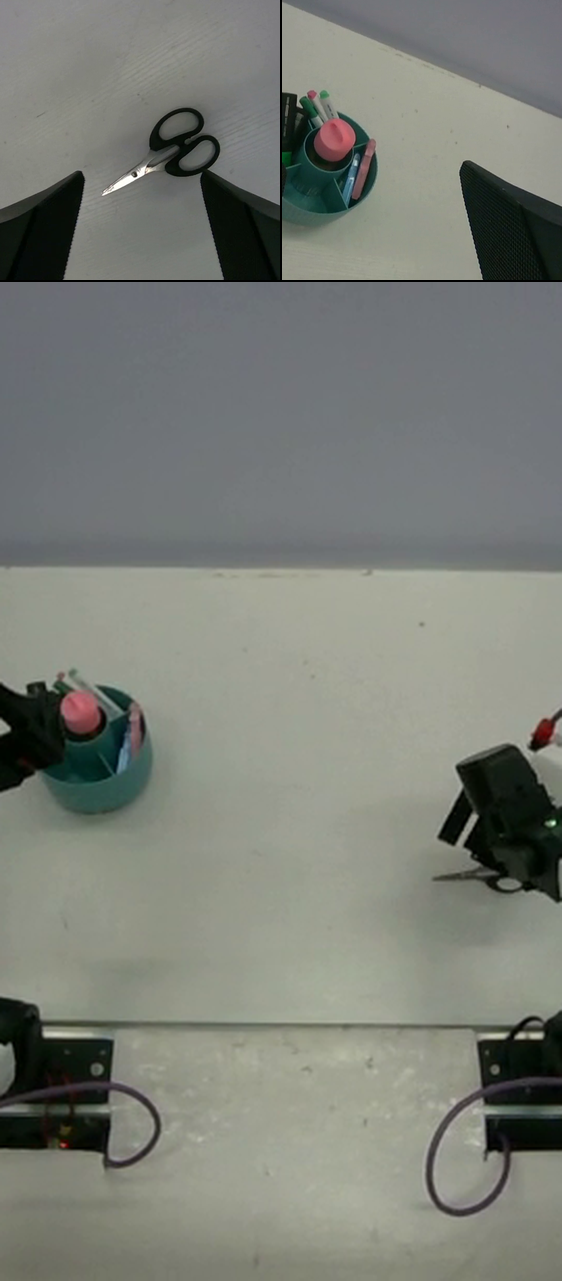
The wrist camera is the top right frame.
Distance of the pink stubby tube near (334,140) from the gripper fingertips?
178 mm
